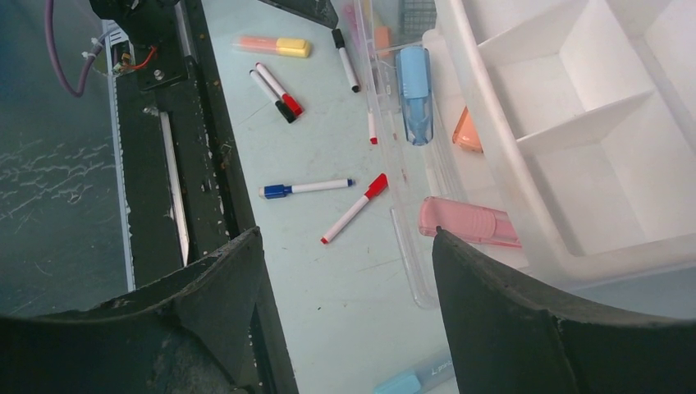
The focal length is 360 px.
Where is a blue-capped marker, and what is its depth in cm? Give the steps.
Position in the image: (277, 190)
Endpoints: (259, 193), (353, 181)
Size in pixels = sqrt((353 - 259)^2 + (193 - 181)^2) = 95 px
Actual size: about 11.1 cm
Depth = focal length * actual size / size in pixels = 360 * 11.1 / 95 = 42.1 cm
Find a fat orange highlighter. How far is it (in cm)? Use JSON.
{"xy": [286, 47], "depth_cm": 48.6}
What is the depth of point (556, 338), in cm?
6.1
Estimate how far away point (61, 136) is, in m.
0.493
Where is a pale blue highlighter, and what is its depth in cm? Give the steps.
Position in the image: (412, 57)
Endpoints: (401, 97), (431, 95)
Size in pixels = sqrt((431 - 401)^2 + (97 - 95)^2) = 30 px
Actual size: about 2.3 cm
Depth = focal length * actual size / size in pixels = 360 * 2.3 / 30 = 27.6 cm
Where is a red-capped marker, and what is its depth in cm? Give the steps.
Position in the image: (377, 185)
Endpoints: (321, 242), (386, 177)
Size in pixels = sqrt((386 - 321)^2 + (242 - 177)^2) = 92 px
Actual size: about 10.3 cm
Depth = focal length * actual size / size in pixels = 360 * 10.3 / 92 = 40.3 cm
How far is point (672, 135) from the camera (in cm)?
14.6
